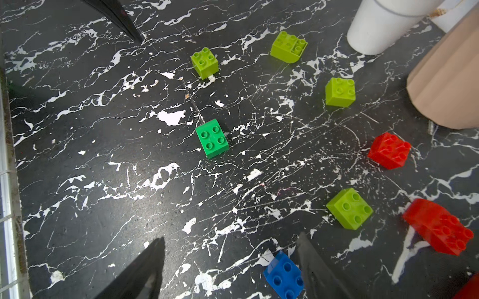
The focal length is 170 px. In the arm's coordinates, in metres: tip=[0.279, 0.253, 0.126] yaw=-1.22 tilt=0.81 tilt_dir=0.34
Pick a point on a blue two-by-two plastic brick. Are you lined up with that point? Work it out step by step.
Blue two-by-two plastic brick: pixel (282, 273)
Going straight down, the gripper lands at: (233, 231)
Gap right in the image ≈ 0.051 m
Gap up in the image ≈ -0.036 m
Image right, in the arm's axes = (cos(yaw), sin(yaw)) = (cos(-1.22), sin(-1.22)) = (0.344, -0.939)
Image up, in the arm's axes = (-sin(yaw), cos(yaw)) = (0.939, 0.344)
Move = gap right * image right + gap up * image up = 0.051 * (0.344, -0.939) + (-0.036) * (0.939, 0.344) = (-0.016, -0.060) m
New position = tip + move = (0.279, 0.253) + (-0.016, -0.060) = (0.263, 0.193) m
Distance to move = sqrt((-0.016)^2 + (-0.060)^2) = 0.062 m
Lined up (within 0.02 m)? 0.062 >= 0.02, so no
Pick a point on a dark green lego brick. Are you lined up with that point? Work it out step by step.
Dark green lego brick: pixel (212, 137)
Going straight down, the gripper lands at: (233, 231)
Gap right in the image ≈ -0.028 m
Gap up in the image ≈ 0.105 m
Image right, in the arm's axes = (cos(yaw), sin(yaw)) = (cos(-1.22), sin(-1.22)) = (0.344, -0.939)
Image up, in the arm's axes = (-sin(yaw), cos(yaw)) = (0.939, 0.344)
Move = gap right * image right + gap up * image up = -0.028 * (0.344, -0.939) + 0.105 * (0.939, 0.344) = (0.089, 0.062) m
New position = tip + move = (0.279, 0.253) + (0.089, 0.062) = (0.368, 0.315) m
Distance to move = sqrt(0.089^2 + 0.062^2) = 0.108 m
Lined up (within 0.02 m)? 0.108 >= 0.02, so no
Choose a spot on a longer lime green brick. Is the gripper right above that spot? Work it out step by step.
Longer lime green brick: pixel (348, 207)
Going straight down, the gripper lands at: (233, 231)
Gap right in the image ≈ 0.129 m
Gap up in the image ≈ 0.026 m
Image right, in the arm's axes = (cos(yaw), sin(yaw)) = (cos(-1.22), sin(-1.22)) = (0.344, -0.939)
Image up, in the arm's axes = (-sin(yaw), cos(yaw)) = (0.939, 0.344)
Move = gap right * image right + gap up * image up = 0.129 * (0.344, -0.939) + 0.026 * (0.939, 0.344) = (0.069, -0.112) m
New position = tip + move = (0.279, 0.253) + (0.069, -0.112) = (0.348, 0.141) m
Distance to move = sqrt(0.069^2 + (-0.112)^2) = 0.132 m
Lined up (within 0.02 m)? 0.132 >= 0.02, so no
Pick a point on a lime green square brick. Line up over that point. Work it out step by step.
Lime green square brick: pixel (340, 87)
Going straight down, the gripper lands at: (233, 231)
Gap right in the image ≈ 0.149 m
Gap up in the image ≈ 0.174 m
Image right, in the arm's axes = (cos(yaw), sin(yaw)) = (cos(-1.22), sin(-1.22)) = (0.344, -0.939)
Image up, in the arm's axes = (-sin(yaw), cos(yaw)) = (0.939, 0.344)
Move = gap right * image right + gap up * image up = 0.149 * (0.344, -0.939) + 0.174 * (0.939, 0.344) = (0.215, -0.080) m
New position = tip + move = (0.279, 0.253) + (0.215, -0.080) = (0.494, 0.173) m
Distance to move = sqrt(0.215^2 + (-0.080)^2) = 0.229 m
Already lined up (within 0.02 m)? 0.229 >= 0.02, so no
